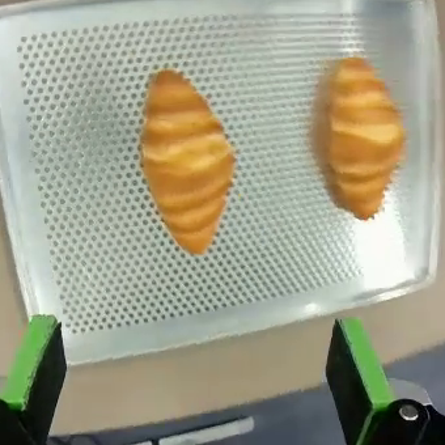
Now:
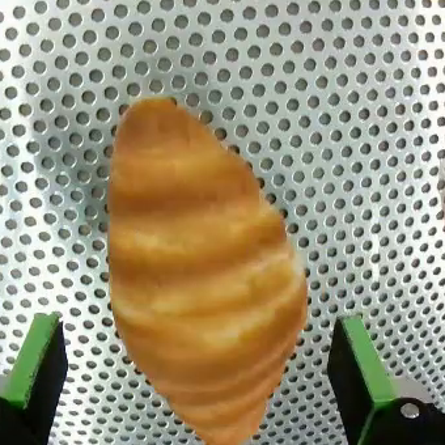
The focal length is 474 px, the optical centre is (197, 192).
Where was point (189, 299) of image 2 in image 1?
[182, 148]
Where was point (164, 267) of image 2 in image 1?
[172, 135]
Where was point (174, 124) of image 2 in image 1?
[175, 77]
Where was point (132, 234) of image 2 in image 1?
[158, 122]
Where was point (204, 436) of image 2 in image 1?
[183, 241]
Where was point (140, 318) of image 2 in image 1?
[160, 159]
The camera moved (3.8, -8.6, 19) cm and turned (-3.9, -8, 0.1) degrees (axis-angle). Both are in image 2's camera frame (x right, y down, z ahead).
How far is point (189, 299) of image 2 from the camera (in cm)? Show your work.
Match in image 1: (182, 148)
Lens distortion: small
Corrected for the turn = (182, 148) rotated by (3.9, 8, -0.1) degrees = (248, 115)
Shift in y = 115 - 299 = -184 px
Pixels from centre = 115 - 192 = -77 px
Depth = (focal length × move down - pixels from centre × move ahead) / shift = (474 × (-8.6) - (-77) × 19) / (-184) = (-4076.4 - (-1463)) / (-184) = -2613.4 / (-184) = 14.2 cm
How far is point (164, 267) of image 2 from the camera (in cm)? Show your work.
Match in image 1: (172, 135)
Lens distortion: small
Corrected for the turn = (172, 135) rotated by (3.9, 8, -0.1) degrees = (238, 102)
Shift in y = 102 - 267 = -165 px
Pixels from centre = 102 - 192 = -90 px
Depth = (focal length × move down - pixels from centre × move ahead) / shift = (474 × (-8.6) - (-90) × 19) / (-165) = (-4076.4 - (-1710)) / (-165) = -2366.4 / (-165) = 14.3 cm
